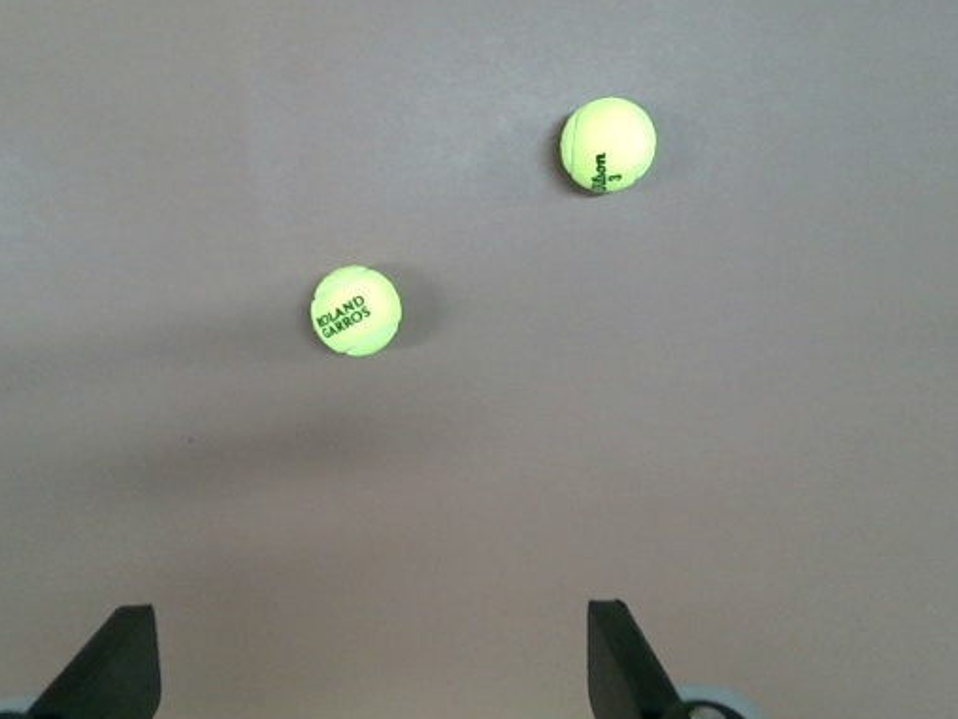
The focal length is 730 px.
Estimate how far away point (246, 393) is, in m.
0.61
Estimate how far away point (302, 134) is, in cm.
56.9
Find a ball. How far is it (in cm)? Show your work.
Pixel: (608, 142)
Edges: (564, 166), (652, 122)
Size in pixels = √((652 − 564)² + (166 − 122)²) = 98 px
True size ≈ 6.8 cm
Depth = focal length × true size / size in pixels = 730 × 6.8 / 98 = 50.7 cm
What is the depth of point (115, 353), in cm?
60.3
